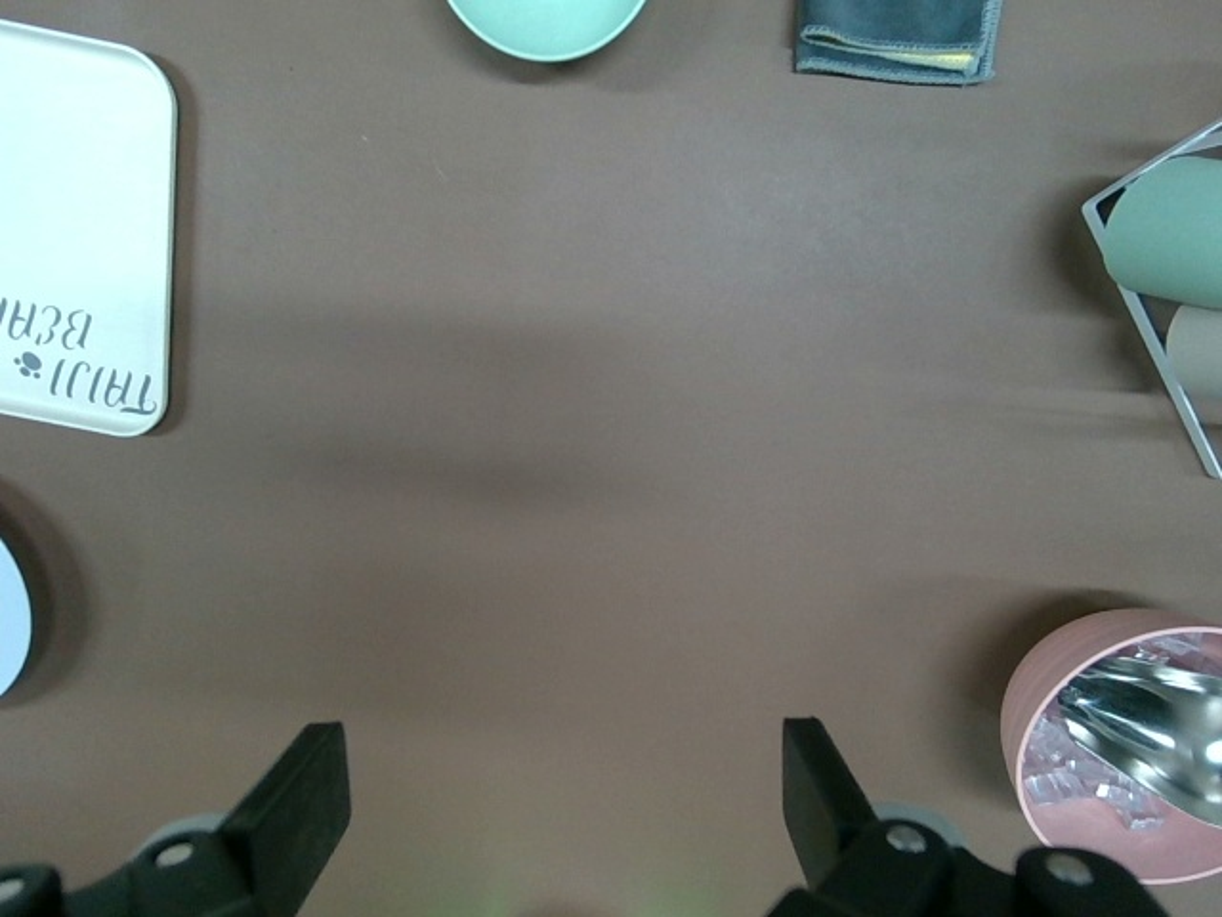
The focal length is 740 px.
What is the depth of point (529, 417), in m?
0.54
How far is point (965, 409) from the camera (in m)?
0.52
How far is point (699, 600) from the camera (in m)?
0.56
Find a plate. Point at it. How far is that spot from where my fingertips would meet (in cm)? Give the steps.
Where the fingertips would meet: at (567, 730), depth ≈ 16.4 cm
Plate: at (86, 106), depth ≈ 49.2 cm
Ahead = object depth - fingertip depth = 49.2 - 16.4 = 32.8 cm
Right of the fingertips ≈ -34.4 cm
Down from the fingertips ≈ -29.9 cm
Straight-line distance = sqrt(ahead^2 + right^2 + down^2) = sqrt(32.8^2 + (-34.4)^2 + (-29.9)^2) = 56.2 cm
